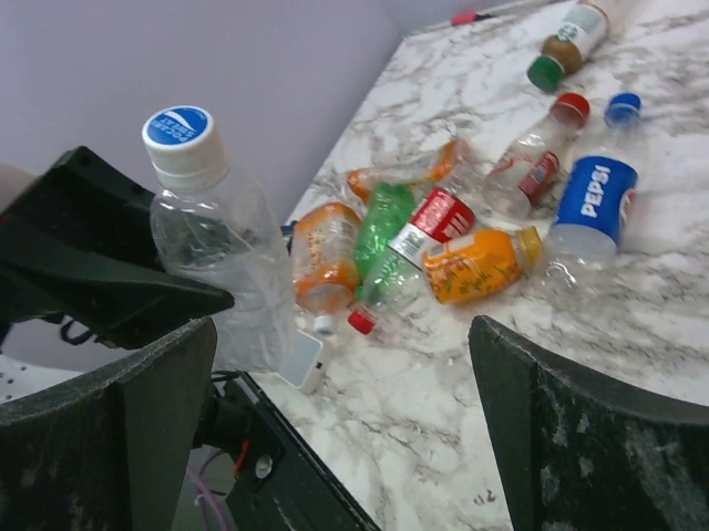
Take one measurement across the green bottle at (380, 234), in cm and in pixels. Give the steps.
True size ≈ 12.4 cm
Edge pixels: (368, 273), (398, 184)
Apparent size = √((398 − 368)² + (273 − 184)²) = 94 px
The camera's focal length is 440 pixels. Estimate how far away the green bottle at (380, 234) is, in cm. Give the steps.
Distance from the camera = focal length × true size ÷ apparent size = 440 × 12.4 ÷ 94 = 58.0 cm
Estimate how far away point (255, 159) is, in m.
0.82
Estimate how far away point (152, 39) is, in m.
0.68
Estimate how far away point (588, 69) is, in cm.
52.3
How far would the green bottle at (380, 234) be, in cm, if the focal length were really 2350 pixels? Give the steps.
Distance from the camera = focal length × true size ÷ apparent size = 2350 × 12.4 ÷ 94 = 310.0 cm
